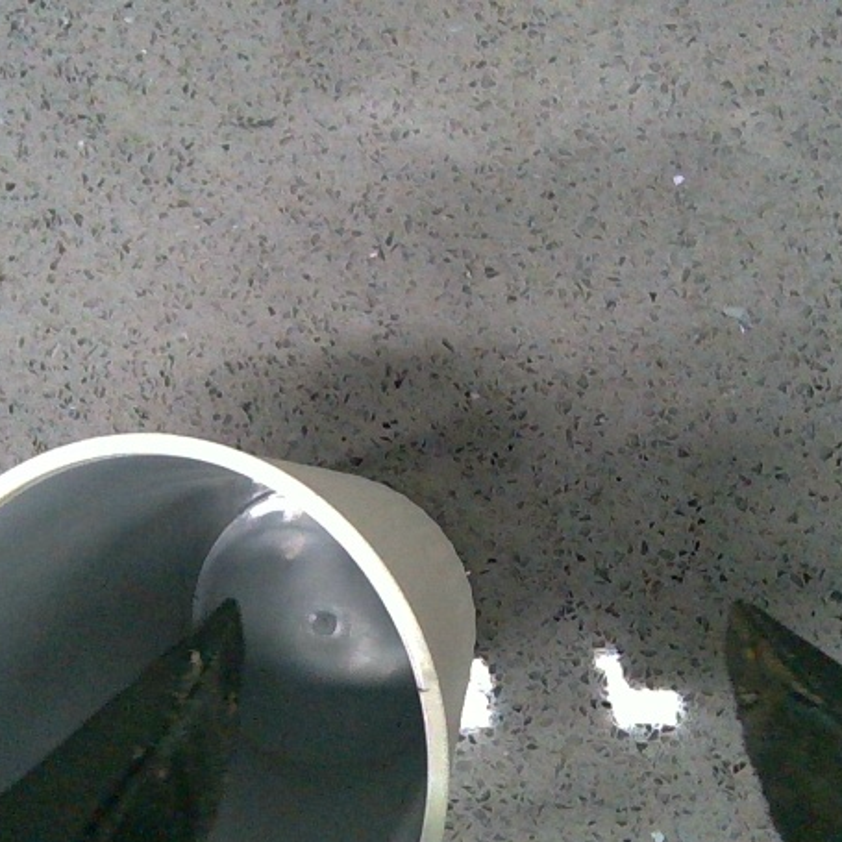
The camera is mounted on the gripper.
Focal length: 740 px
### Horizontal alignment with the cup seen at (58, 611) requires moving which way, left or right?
Left

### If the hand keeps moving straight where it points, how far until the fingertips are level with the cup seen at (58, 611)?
About 0.9 inches

